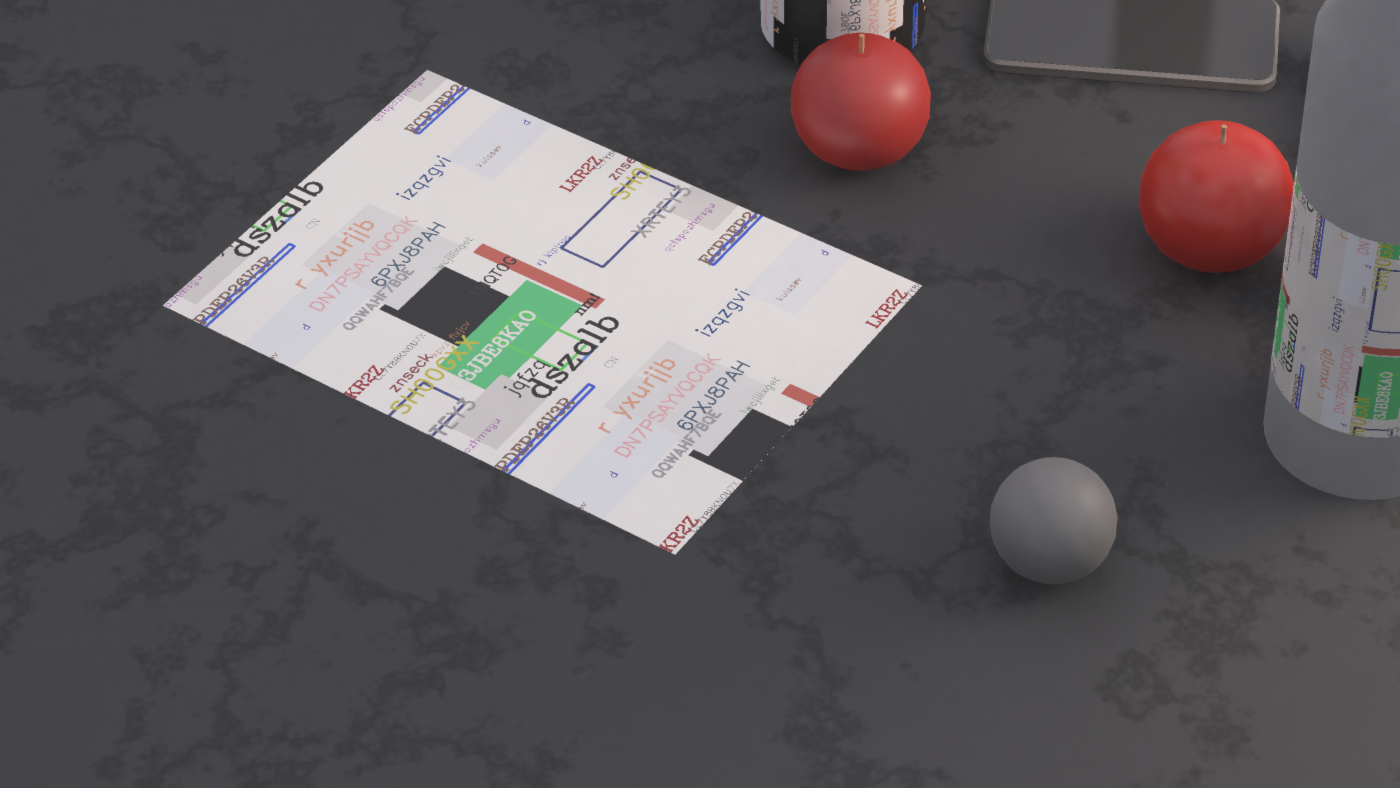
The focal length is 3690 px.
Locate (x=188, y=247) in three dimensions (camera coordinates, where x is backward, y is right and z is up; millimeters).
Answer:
(-1796, -249, 71)

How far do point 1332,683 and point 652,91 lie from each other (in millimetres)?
498

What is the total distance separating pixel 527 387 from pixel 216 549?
170 millimetres

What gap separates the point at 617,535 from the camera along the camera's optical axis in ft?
5.429

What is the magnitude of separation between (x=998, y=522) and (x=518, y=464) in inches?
9.02

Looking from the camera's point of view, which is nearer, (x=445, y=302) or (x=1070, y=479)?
(x=1070, y=479)

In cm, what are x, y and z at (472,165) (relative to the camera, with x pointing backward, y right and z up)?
(-183.6, -11.3, 11.4)

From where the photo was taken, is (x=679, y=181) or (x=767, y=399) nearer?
(x=767, y=399)

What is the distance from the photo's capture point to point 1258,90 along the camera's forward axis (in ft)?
6.114

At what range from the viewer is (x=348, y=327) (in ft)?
5.754

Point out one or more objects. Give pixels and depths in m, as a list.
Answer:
- ball (1053, 520): 1.591 m

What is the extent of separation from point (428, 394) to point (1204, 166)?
1.242ft

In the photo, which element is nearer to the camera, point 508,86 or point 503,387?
point 503,387

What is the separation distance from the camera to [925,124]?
5.938 ft

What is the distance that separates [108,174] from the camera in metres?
1.836

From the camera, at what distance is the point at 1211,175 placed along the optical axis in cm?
172.6

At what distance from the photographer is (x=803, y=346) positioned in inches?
68.49

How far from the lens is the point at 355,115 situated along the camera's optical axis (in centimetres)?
186.5
